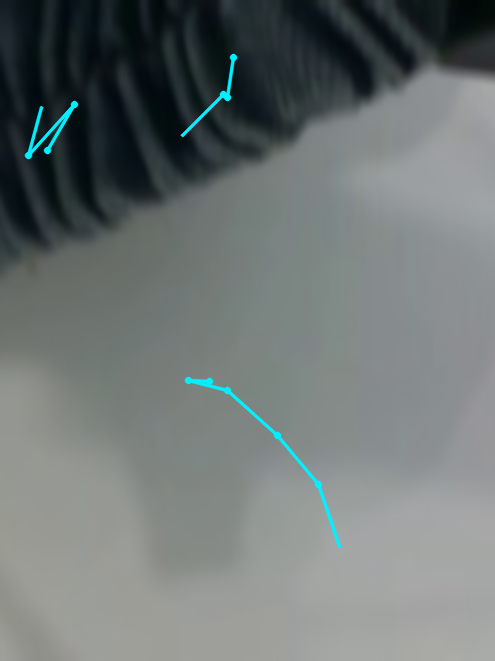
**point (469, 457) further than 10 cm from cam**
yes

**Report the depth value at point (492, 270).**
~32.6 cm

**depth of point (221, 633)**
~30.6 cm

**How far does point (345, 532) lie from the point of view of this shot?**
~31.4 cm

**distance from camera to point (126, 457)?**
~30.3 cm

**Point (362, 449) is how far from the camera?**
~31.6 cm

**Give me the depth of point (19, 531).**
~29.7 cm

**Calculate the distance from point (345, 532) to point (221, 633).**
~4.8 cm

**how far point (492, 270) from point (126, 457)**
~13.0 cm

